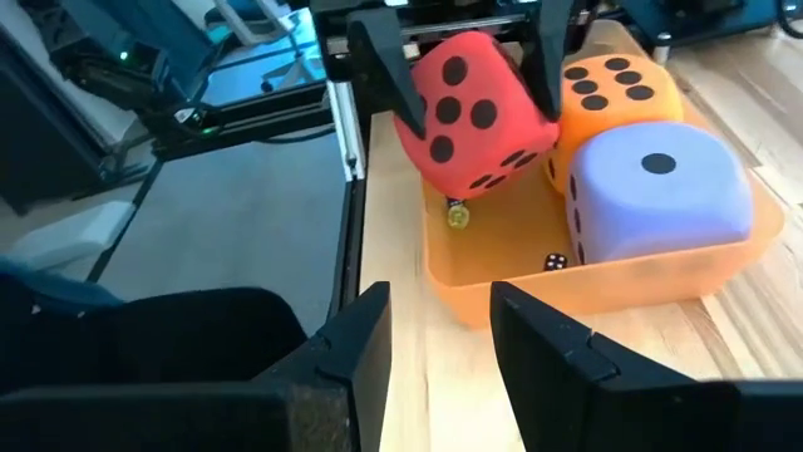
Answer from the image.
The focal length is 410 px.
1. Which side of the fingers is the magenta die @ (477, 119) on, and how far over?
Right 28mm
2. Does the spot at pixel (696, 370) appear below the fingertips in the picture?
Yes
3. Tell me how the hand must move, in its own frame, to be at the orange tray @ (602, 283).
Right 97mm / down 55mm / forward 104mm
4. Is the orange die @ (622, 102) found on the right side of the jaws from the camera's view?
Yes
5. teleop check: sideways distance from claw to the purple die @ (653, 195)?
Right 118mm
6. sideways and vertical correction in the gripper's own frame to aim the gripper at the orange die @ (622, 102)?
Right 127mm / up 38mm
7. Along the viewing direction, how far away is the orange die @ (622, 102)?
Roughly 260mm
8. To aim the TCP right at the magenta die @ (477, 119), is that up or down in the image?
Up
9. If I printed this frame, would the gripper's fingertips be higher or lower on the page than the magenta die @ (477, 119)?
Lower
